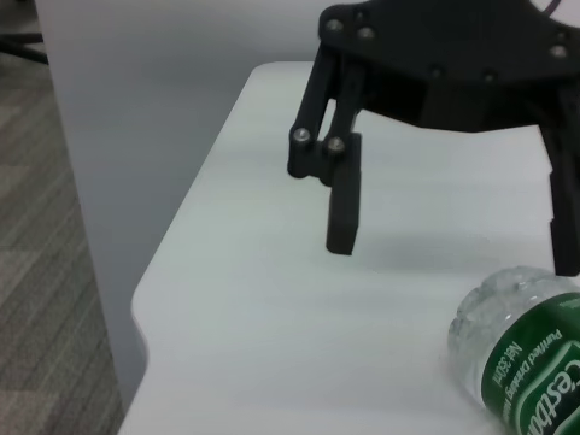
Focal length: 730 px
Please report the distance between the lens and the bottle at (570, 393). 23.9 centimetres
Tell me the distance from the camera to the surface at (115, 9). 70.4 centimetres
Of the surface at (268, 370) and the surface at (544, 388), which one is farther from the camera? The surface at (268, 370)
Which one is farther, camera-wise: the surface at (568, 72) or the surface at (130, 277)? The surface at (130, 277)
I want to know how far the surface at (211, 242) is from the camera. 42.5 centimetres
